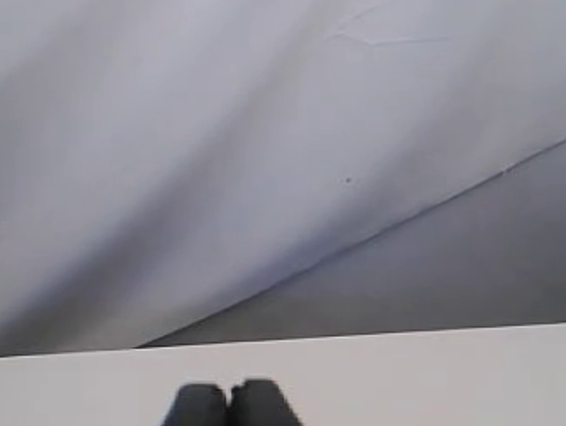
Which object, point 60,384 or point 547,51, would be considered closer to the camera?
point 60,384

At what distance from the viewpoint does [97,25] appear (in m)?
0.891

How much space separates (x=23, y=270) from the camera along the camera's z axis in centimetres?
94.2

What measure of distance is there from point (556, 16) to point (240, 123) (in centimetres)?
35.6

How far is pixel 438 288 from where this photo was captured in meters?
1.036

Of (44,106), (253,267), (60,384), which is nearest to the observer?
(60,384)

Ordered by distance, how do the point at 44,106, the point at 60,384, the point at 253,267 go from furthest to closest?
the point at 253,267, the point at 44,106, the point at 60,384

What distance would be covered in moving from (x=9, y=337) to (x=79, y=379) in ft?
1.160

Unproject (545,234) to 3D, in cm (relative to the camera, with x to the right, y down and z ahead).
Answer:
(30.5, 2.5, 103.6)

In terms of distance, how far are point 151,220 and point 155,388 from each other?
1.145 feet

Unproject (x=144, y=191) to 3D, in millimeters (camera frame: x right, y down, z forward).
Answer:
(-152, -23, 941)

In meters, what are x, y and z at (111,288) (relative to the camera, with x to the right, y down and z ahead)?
(-0.195, 0.086, 0.966)

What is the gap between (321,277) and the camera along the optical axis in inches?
39.62

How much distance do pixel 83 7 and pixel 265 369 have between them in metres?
0.445

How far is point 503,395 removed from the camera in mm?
611

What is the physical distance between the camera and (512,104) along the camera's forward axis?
0.984 metres

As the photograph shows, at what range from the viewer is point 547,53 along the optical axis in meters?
0.974

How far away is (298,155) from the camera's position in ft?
3.146

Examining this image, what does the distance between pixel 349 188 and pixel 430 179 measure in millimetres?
93

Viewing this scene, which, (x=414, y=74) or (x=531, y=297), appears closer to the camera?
(x=414, y=74)

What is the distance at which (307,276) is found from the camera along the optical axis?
1.003 meters

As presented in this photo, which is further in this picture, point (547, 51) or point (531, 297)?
point (531, 297)

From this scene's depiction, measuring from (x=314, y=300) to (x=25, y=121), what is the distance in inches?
15.17
